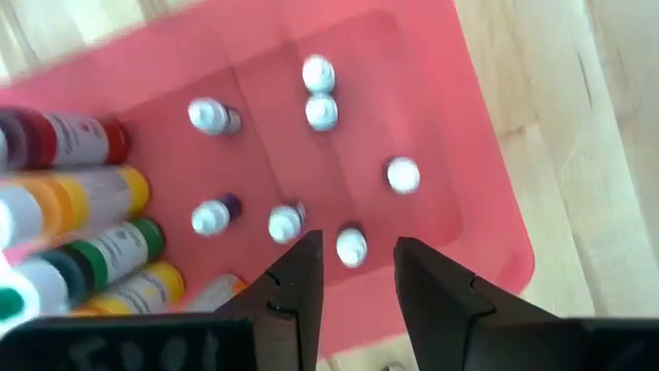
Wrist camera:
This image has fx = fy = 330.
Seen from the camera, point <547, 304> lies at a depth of 0.231m.
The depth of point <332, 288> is 0.235m.
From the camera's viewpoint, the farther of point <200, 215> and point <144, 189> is point <144, 189>.
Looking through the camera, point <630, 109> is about 0.212m away.
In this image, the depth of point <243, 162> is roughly 0.226m.
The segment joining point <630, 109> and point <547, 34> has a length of 0.073m.
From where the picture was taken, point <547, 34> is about 0.208m away.
